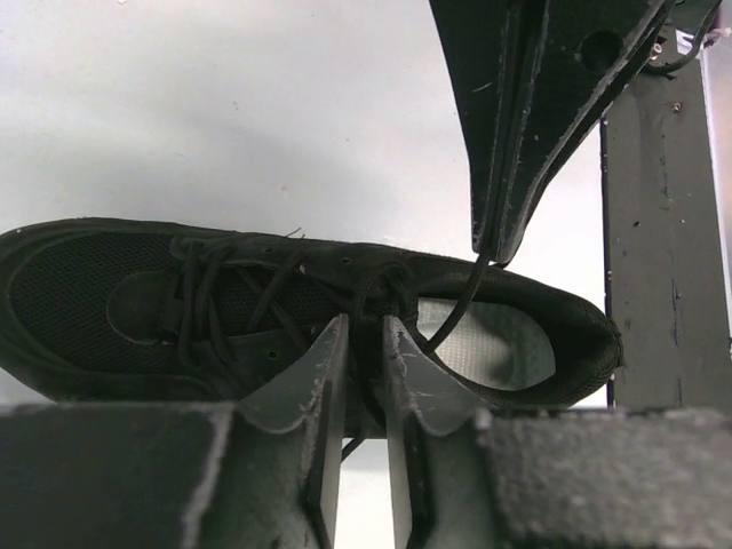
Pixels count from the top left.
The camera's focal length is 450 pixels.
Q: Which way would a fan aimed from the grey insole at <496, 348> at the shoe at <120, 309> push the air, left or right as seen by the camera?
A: left
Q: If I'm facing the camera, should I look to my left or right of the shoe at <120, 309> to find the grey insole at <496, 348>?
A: left
